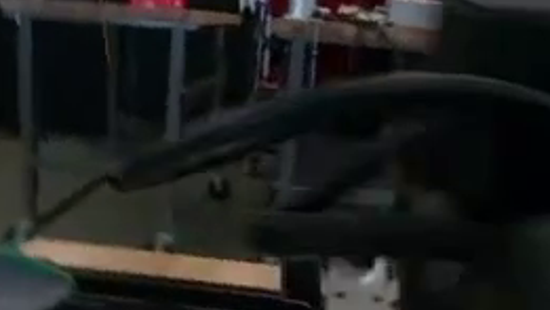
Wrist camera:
Input: delta depth the spot at (146, 87) vs the spot at (213, 235)?
(a) 0.67 m
(b) 0.15 m
(c) 0.07 m
(d) 0.31 m
Output: a
Input: Would you say the spot at (376, 296) lies more than 1.2 m from where the camera is?
(a) Yes
(b) No
Output: b
Input: Does the spot at (55, 224) fall at a range of less than 2 m from the camera?
(a) No
(b) Yes
Output: a
